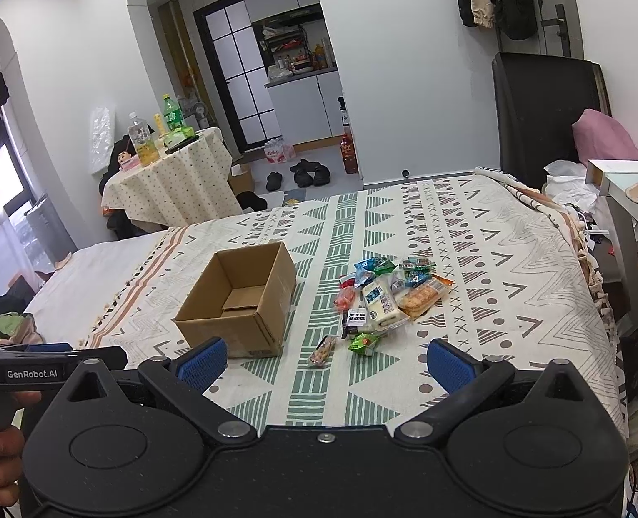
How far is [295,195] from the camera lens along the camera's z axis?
2.08m

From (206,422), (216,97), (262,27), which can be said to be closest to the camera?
(206,422)

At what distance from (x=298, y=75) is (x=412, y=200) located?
233.4 centimetres

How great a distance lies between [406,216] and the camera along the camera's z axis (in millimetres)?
694

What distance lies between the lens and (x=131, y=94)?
152.9cm

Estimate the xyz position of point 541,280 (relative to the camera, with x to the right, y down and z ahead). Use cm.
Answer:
(36.2, 3.4, 41.3)

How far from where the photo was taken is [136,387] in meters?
0.07

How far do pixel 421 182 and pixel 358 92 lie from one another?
0.97 meters

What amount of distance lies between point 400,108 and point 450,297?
1.38 metres

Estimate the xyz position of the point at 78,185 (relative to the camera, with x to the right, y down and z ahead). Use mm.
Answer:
(-1471, -457, 1433)

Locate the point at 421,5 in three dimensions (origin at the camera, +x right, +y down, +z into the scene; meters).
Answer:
(0.505, -1.284, 1.110)

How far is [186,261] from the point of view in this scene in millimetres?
823

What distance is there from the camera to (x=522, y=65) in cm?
55.8

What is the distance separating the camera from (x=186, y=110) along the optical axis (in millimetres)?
2829

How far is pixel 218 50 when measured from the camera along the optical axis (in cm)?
274.8

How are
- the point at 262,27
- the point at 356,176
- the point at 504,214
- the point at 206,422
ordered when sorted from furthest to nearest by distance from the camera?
the point at 262,27 → the point at 356,176 → the point at 504,214 → the point at 206,422

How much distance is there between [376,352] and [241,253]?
1.040 ft

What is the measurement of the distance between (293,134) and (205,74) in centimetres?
137.2

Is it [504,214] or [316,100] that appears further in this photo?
[316,100]

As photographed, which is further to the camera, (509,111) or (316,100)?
(316,100)

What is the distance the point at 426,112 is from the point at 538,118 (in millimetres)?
979

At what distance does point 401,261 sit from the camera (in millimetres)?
574

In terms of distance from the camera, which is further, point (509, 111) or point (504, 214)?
point (509, 111)
